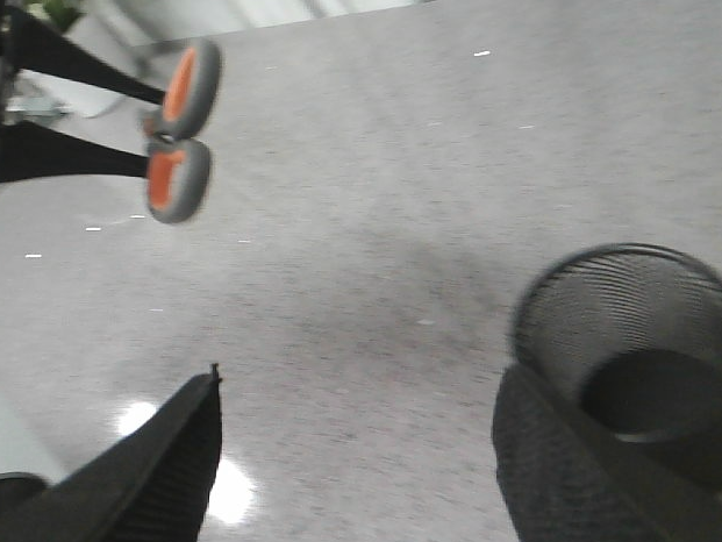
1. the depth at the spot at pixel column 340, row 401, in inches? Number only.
15.9
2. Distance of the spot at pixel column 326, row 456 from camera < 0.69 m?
Yes
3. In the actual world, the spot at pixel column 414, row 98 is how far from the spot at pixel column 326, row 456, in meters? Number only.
0.358
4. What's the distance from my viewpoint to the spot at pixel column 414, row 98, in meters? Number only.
0.569
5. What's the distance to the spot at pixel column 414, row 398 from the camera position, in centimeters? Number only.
37.4
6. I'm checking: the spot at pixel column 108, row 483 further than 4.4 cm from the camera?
Yes
